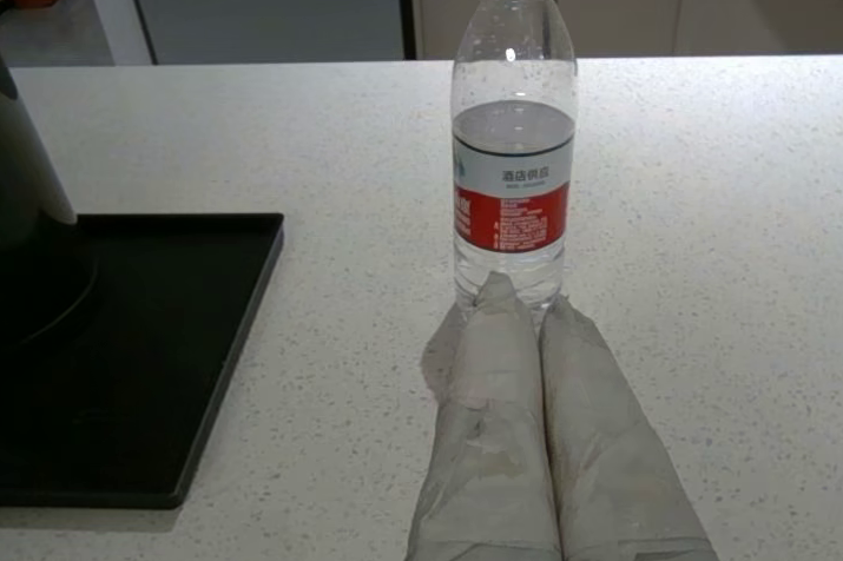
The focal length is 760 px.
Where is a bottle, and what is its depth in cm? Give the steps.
Position in the image: (517, 61)
Endpoints: (453, 131), (573, 131)
Size in the image = 573 - 453 = 120 px
Physical size ≈ 5.8 cm
Distance = focal length × physical size / size in the image = 760 × 5.8 / 120 = 36.7 cm
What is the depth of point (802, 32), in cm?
123.3
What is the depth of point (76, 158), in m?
0.61
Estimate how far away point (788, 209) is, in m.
0.53
